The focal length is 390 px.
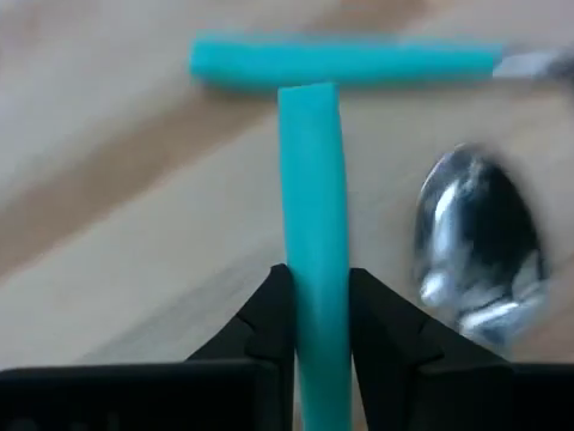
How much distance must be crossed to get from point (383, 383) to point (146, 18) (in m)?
0.181

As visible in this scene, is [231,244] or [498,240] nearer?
[498,240]

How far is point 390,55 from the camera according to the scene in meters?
0.139

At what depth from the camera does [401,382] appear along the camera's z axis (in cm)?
6.4

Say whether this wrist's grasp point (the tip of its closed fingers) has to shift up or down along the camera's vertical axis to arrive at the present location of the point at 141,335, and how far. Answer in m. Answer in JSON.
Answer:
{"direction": "down", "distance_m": 0.023}

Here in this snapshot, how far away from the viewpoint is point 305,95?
0.109 metres

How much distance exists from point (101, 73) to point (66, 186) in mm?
54

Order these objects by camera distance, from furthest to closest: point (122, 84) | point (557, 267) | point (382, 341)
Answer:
point (122, 84) → point (557, 267) → point (382, 341)

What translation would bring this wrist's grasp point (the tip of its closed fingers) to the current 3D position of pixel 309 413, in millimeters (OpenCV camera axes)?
(-4, 28, -15)

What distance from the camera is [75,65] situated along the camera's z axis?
17.8cm

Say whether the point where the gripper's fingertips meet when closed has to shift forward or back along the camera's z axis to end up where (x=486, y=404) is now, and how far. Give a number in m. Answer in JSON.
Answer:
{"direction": "back", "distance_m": 0.068}

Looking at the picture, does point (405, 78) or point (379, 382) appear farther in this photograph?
point (405, 78)

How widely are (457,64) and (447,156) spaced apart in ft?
0.107

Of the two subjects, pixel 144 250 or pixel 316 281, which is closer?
pixel 316 281

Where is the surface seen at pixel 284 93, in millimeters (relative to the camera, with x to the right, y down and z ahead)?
(-1, -35, 111)

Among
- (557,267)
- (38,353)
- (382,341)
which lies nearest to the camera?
(382,341)

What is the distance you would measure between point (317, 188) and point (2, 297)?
138 mm

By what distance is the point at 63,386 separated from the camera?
35mm

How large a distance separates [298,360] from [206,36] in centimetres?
14.0

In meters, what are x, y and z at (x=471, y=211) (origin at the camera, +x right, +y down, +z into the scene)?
(0.054, -0.001, 0.114)

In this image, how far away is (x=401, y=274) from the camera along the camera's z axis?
5.06 inches

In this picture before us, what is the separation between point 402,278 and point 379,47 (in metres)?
0.083

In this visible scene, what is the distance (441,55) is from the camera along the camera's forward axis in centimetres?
13.6

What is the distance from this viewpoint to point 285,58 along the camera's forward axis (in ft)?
0.474

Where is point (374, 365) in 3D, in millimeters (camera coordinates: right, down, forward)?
(18, 30, 77)

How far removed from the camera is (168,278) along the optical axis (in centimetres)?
14.3

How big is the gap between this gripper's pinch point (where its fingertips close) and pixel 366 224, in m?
0.035
